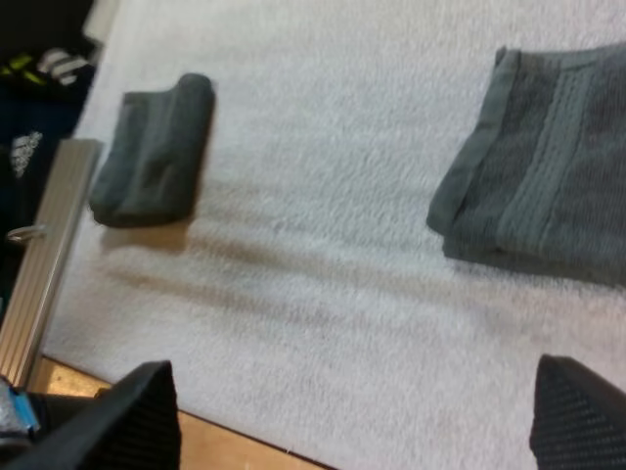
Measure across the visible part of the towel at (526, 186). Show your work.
Physical size: about 14.6 cm
Opposite edges: (526, 53), (526, 271)
Size in pixels = 271 - 53 = 218 px
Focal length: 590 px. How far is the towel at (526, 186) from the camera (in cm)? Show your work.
Depth = focal length * physical size / size in pixels = 590 * 14.6 / 218 = 39.5 cm
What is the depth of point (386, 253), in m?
0.45
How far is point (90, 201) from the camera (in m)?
0.69
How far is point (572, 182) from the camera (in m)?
0.35
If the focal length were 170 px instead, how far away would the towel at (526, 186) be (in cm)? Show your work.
Depth = focal length * physical size / size in pixels = 170 * 14.6 / 218 = 11.4 cm
